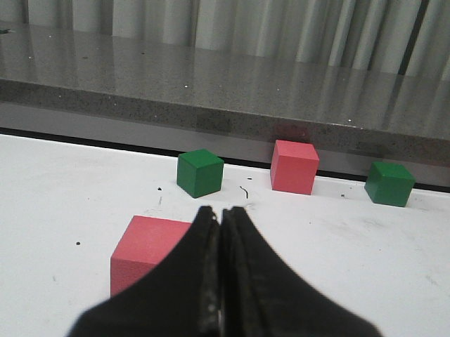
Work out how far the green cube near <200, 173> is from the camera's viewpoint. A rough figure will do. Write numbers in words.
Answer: eighteen inches
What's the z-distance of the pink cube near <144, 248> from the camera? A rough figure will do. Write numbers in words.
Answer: eleven inches
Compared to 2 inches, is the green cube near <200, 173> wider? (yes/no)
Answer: yes
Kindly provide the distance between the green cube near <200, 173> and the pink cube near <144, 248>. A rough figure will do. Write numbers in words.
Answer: seven inches
